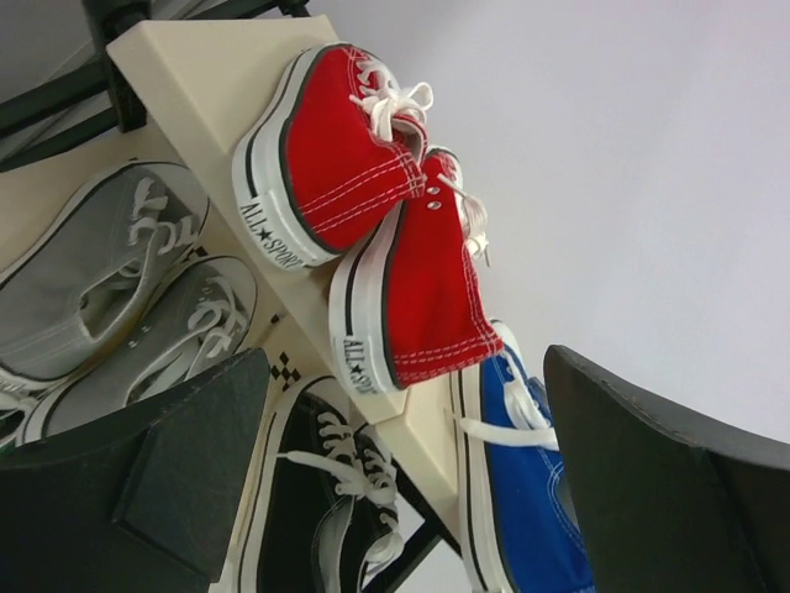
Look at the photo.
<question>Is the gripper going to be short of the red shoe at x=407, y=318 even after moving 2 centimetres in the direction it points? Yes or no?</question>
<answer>Yes.</answer>
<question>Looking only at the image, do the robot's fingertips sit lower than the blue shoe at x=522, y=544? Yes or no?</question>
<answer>No.</answer>
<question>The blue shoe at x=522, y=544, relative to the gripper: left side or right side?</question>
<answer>right</answer>
